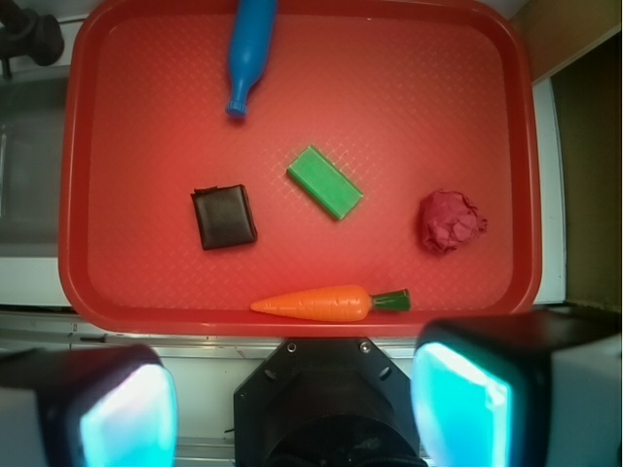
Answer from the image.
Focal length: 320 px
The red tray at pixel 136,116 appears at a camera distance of 10.5 in.
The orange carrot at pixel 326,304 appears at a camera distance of 9.8 in.
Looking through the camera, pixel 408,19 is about 11.0 in away.
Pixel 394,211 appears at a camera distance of 10.6 in.
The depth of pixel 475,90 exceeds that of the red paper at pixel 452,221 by 1.7 in.
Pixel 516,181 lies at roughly 10.6 in from the camera.
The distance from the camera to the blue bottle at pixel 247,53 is 9.8 in.
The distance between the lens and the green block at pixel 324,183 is 10.1 in.
